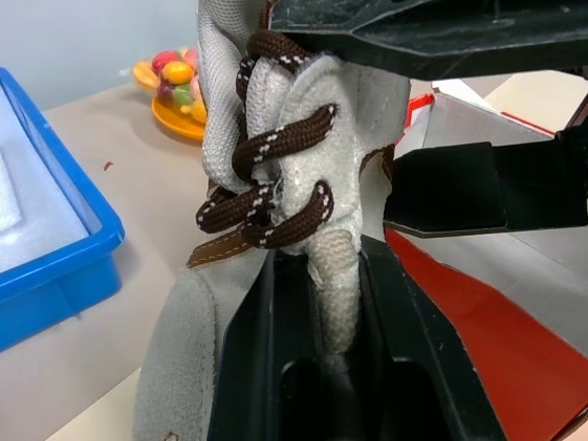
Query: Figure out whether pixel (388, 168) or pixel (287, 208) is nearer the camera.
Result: pixel (287, 208)
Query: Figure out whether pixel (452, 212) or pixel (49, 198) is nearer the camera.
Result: pixel (452, 212)
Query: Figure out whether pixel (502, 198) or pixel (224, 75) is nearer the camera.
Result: pixel (224, 75)
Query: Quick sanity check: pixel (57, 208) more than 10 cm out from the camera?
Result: yep
